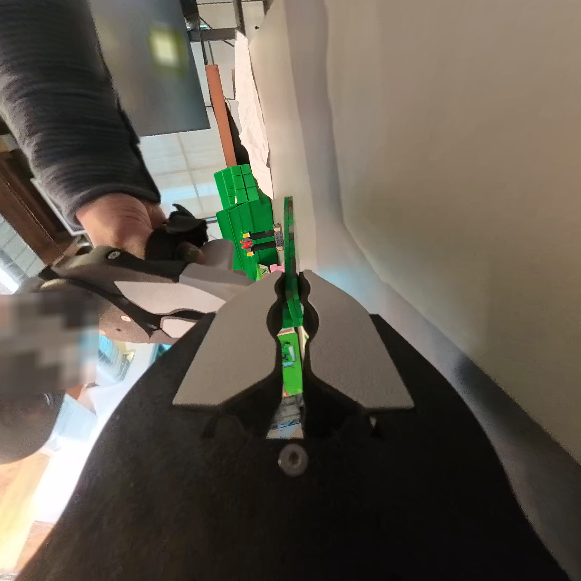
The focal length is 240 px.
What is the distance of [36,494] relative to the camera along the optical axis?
2267 millimetres

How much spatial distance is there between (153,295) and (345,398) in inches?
5.05

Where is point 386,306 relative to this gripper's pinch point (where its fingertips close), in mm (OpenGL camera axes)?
(50, -17, 16)

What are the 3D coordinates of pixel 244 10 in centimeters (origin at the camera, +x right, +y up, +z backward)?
(-52.4, 321.9, -280.5)

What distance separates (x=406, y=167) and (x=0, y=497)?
3.852 m

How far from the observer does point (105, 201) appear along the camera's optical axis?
184 millimetres

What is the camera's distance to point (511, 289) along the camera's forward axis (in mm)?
62

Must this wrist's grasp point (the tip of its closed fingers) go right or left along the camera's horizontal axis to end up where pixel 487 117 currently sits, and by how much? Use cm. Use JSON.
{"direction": "right", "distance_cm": 4.8}

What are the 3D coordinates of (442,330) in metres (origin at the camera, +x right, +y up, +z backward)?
(0.056, -0.015, -0.090)

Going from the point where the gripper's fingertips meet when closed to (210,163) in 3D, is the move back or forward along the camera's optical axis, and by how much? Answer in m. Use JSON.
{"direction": "forward", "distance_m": 3.624}

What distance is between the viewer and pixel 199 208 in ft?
13.636

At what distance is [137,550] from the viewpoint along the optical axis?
0.039 metres

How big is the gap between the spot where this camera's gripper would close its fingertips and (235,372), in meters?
0.081

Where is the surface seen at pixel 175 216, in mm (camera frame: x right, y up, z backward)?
(-85, 55, -180)

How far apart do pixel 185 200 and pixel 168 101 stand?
77.59 inches

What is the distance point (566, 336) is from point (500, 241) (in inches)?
1.00

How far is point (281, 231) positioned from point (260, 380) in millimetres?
439

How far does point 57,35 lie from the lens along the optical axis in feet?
0.503

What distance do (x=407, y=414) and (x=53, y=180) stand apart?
0.260m

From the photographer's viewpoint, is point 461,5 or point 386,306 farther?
point 386,306

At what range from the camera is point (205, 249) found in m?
0.167

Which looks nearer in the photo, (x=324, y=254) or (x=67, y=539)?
(x=67, y=539)

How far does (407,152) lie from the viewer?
0.293 ft

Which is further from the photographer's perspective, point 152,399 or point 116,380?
point 116,380

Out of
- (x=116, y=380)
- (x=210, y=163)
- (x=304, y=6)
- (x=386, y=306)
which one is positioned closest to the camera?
(x=386, y=306)

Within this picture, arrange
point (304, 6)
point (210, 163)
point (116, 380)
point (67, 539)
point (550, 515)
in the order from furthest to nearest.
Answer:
1. point (210, 163)
2. point (116, 380)
3. point (304, 6)
4. point (550, 515)
5. point (67, 539)

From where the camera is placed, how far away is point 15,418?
0.124 meters
